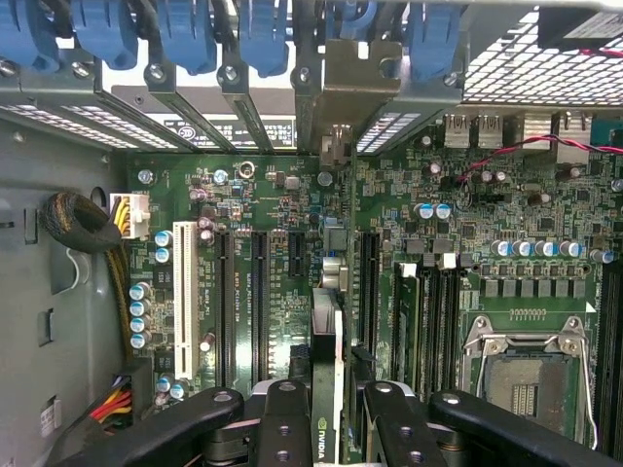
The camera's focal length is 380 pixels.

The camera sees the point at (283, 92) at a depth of 11.2 centimetres.
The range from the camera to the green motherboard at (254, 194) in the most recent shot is 21.5 centimetres.
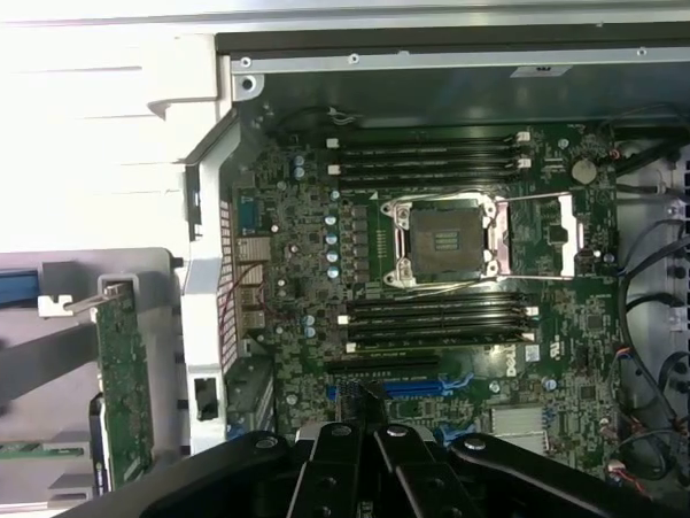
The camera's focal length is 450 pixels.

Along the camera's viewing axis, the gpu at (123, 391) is 31.3 centimetres out.
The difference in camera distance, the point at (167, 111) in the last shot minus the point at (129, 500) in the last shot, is 13.3 centimetres.
